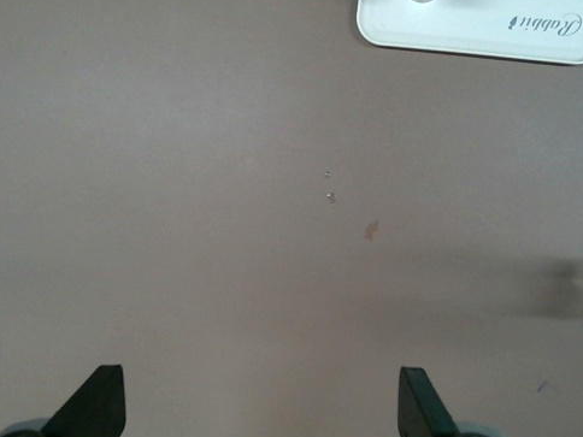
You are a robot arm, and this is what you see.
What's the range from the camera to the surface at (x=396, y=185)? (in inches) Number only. 24.0
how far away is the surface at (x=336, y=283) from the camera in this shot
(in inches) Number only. 24.7
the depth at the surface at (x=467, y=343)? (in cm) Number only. 62.5
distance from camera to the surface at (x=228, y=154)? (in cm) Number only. 61.9
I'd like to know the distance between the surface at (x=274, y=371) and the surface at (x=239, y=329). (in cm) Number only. 7.6
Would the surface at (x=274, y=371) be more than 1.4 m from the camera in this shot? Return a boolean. false
